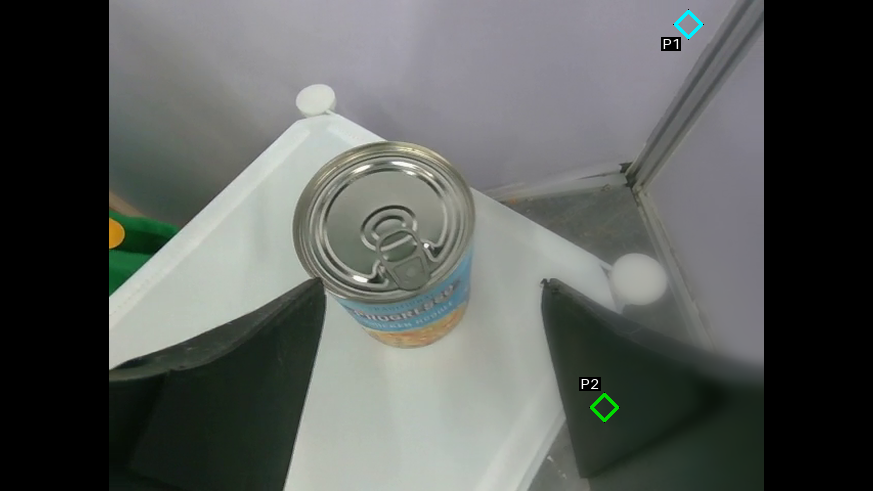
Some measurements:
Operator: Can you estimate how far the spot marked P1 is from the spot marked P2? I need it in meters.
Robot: Around 0.519m, point to point.
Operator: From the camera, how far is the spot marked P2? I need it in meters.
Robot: About 0.096m.
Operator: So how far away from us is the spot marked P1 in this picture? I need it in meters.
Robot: Somewhere near 0.448m.
